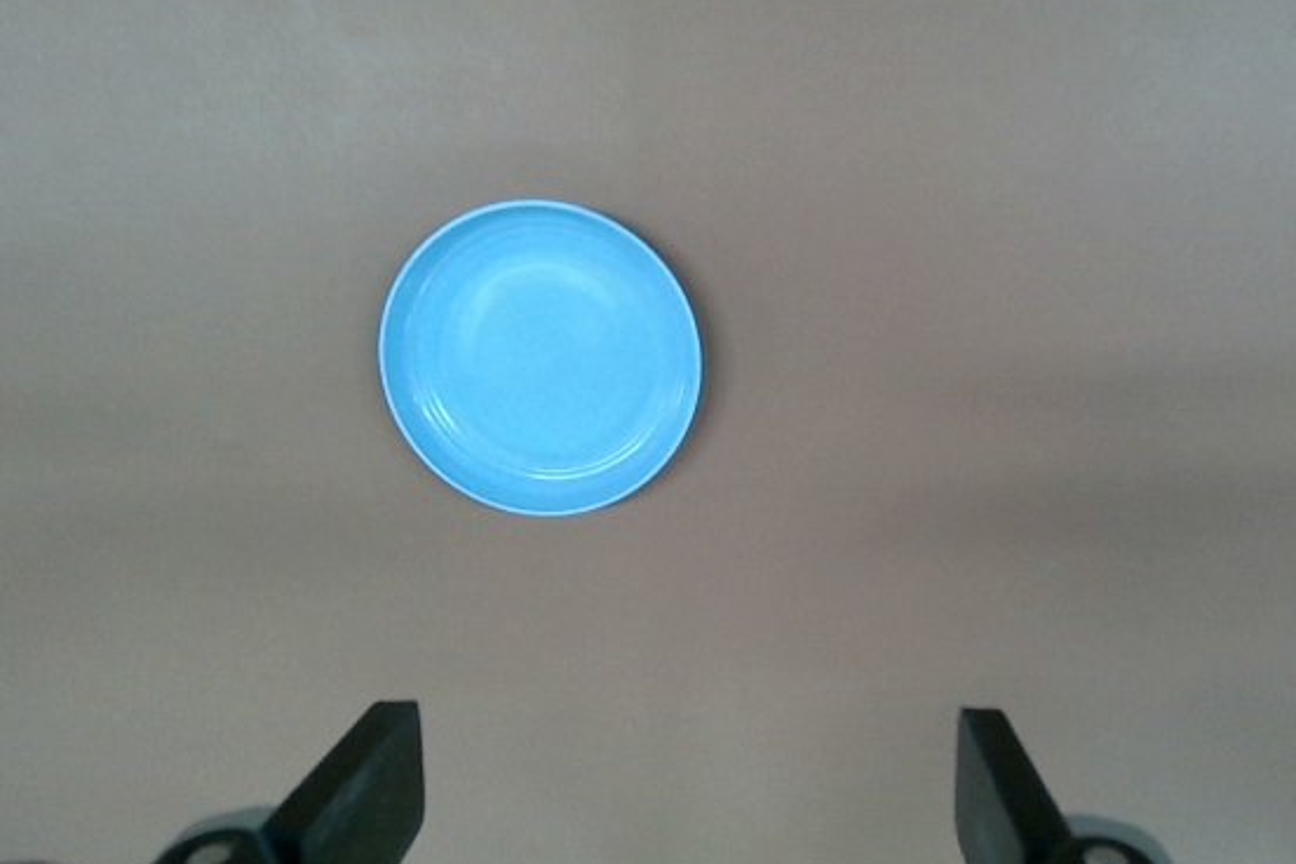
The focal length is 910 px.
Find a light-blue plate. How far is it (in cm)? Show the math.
Pixel: (541, 336)
Opposite edges: (381, 358), (700, 358)
Apparent span = 700 - 381 = 319 px
Actual span ~ 20.0 cm
Depth = focal length * actual span / apparent span = 910 * 20.0 / 319 = 57.1 cm
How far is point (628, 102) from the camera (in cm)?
55.5
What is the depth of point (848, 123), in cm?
56.0
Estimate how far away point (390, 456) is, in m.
0.603
